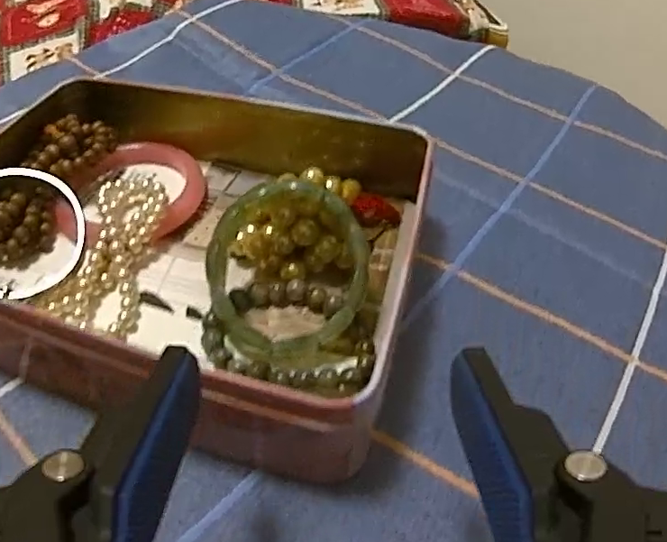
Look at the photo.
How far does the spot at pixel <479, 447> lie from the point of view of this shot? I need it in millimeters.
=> Around 98 mm.
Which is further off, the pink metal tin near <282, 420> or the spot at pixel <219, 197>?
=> I think the spot at pixel <219, 197>.
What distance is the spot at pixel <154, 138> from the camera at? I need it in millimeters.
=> Roughly 286 mm from the viewpoint.
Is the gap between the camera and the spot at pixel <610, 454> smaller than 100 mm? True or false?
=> false
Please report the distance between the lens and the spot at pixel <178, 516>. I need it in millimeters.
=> I'd estimate 161 mm.
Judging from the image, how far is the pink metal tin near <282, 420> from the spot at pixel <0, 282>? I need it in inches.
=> Close to 6.3 in.
